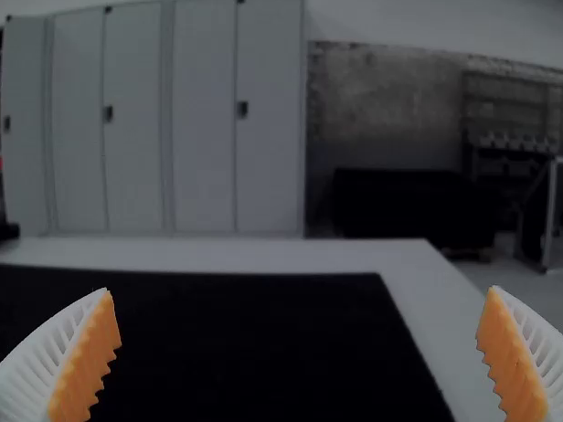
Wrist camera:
the surface at [492, 110] camera distance - 3.57 m
the surface at [397, 284] camera range - 0.86 m
depth to the surface at [252, 159] - 1.97 m
camera-to-surface at [511, 112] distance - 3.56 m
camera depth of the surface at [431, 74] - 3.55 m
distance camera to the surface at [193, 142] - 1.97 m
the surface at [455, 319] depth (from camera) - 0.72 m
the surface at [431, 74] to the surface at [455, 319] dist - 3.20 m
